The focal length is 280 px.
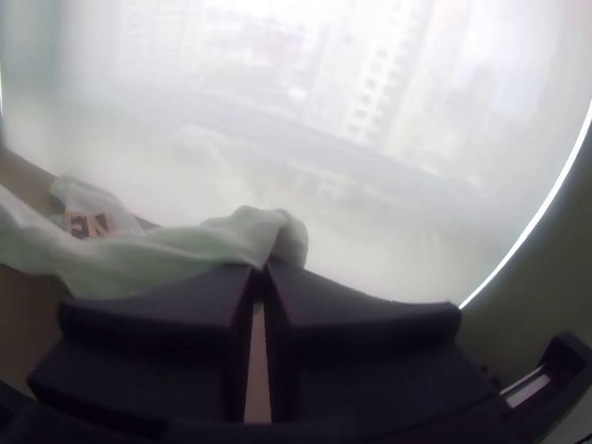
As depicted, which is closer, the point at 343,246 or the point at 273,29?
the point at 273,29

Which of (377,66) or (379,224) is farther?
(379,224)

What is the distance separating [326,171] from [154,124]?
0.424 metres

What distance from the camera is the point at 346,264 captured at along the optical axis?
0.742m

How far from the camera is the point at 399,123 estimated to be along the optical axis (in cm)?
51.3

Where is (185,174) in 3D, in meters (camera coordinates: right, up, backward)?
(-0.276, 0.116, -0.663)

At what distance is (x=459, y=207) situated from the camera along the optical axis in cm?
59.0

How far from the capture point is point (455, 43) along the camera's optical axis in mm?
387

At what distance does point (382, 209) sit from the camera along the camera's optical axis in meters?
0.635

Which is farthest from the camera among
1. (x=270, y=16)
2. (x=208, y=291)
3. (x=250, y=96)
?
(x=250, y=96)

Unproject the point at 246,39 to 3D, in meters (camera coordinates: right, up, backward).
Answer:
(-0.088, 0.348, -0.454)

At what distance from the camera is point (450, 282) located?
724mm

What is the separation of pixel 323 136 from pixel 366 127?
91 mm

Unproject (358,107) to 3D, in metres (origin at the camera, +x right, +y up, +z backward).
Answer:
(0.126, 0.219, -0.510)

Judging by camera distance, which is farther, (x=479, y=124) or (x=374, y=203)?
(x=374, y=203)

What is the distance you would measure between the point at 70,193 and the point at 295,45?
0.570m

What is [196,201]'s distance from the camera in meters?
0.687

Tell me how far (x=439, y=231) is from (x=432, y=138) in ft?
0.793

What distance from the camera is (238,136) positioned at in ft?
1.925

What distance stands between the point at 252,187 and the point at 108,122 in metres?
0.439

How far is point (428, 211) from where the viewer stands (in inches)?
24.18

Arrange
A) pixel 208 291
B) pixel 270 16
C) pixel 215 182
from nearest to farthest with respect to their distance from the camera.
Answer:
1. pixel 208 291
2. pixel 270 16
3. pixel 215 182

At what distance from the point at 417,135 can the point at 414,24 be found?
0.222 metres
